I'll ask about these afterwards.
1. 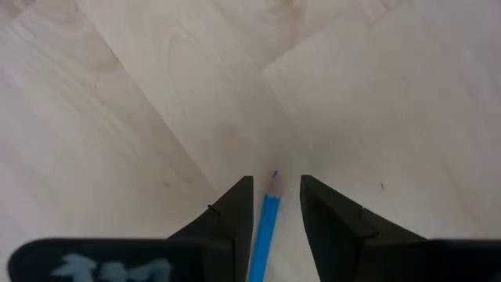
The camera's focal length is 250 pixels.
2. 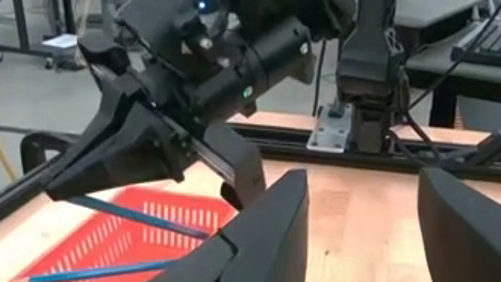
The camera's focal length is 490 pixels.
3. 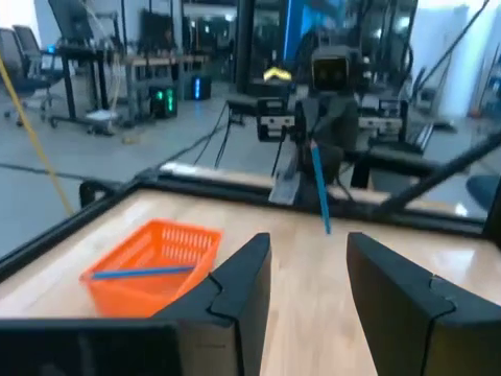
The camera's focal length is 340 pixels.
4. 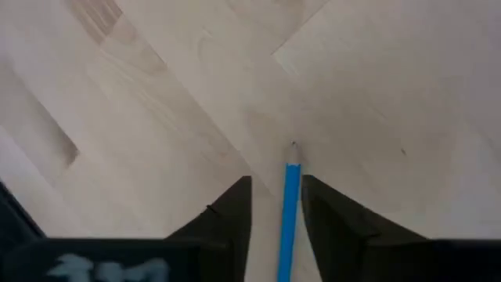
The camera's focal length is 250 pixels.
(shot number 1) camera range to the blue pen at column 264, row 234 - 4.7 inches
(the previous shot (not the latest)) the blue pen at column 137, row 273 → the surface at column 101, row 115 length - 168.9 inches
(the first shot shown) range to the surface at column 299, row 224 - 4.8 inches
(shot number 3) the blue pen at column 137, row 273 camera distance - 16.8 inches
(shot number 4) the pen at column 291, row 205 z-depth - 5.1 inches
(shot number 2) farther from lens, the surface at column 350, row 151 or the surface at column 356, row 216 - The surface at column 350, row 151
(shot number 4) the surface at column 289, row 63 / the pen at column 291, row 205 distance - 2.8 inches
